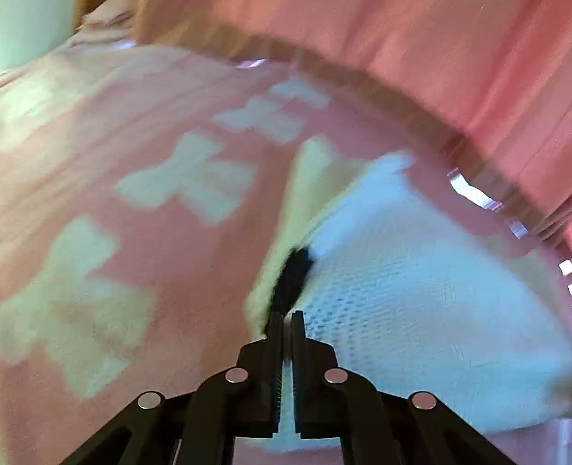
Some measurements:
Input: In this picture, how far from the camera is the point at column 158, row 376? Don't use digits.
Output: One hundred thirty millimetres.
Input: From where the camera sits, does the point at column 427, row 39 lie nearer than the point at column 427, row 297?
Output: No.
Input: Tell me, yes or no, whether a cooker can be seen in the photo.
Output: No, there is no cooker in view.
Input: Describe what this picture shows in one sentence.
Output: A dark gripper with visible screws is close to a pale, rumpled piece of cloth lying on a pinkish fabric with a light pattern.
